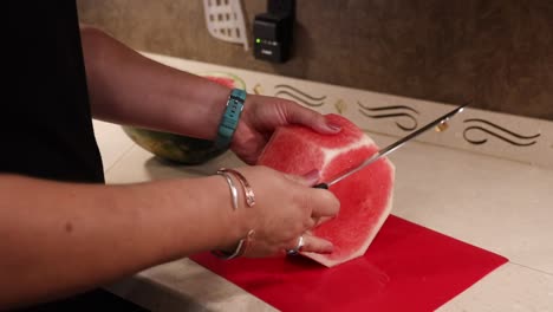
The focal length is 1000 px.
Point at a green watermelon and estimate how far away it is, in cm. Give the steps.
Location: (181, 142)
Opposite edges: (156, 155), (245, 86)
Apparent span = sqrt((245 - 156)**2 + (155 - 86)**2) = 113 px
Real span ~ 13.7 cm
Depth = focal length * real span / apparent span = 1000 * 13.7 / 113 = 121.2 cm
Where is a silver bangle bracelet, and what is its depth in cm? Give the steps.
Location: (231, 187)
Opposite edges: (223, 171), (236, 208)
Apparent span = sqrt((236 - 223)**2 + (208 - 171)**2) = 39 px
Real span ~ 3.4 cm
Depth = focal length * real span / apparent span = 1000 * 3.4 / 39 = 87.2 cm
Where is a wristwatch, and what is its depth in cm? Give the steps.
Location: (231, 118)
Opposite edges: (220, 148), (240, 89)
Apparent span = sqrt((240 - 220)**2 + (148 - 89)**2) = 62 px
Real span ~ 6.8 cm
Depth = focal length * real span / apparent span = 1000 * 6.8 / 62 = 109.7 cm
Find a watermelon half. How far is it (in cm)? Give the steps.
Location: (350, 190)
Opposite edges: (304, 127), (372, 239)
Apparent span = sqrt((372 - 304)**2 + (239 - 127)**2) = 131 px
Real span ~ 13.8 cm
Depth = focal length * real span / apparent span = 1000 * 13.8 / 131 = 105.3 cm
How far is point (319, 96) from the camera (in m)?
1.366
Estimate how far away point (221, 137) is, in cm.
110.2
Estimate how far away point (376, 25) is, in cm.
128.9
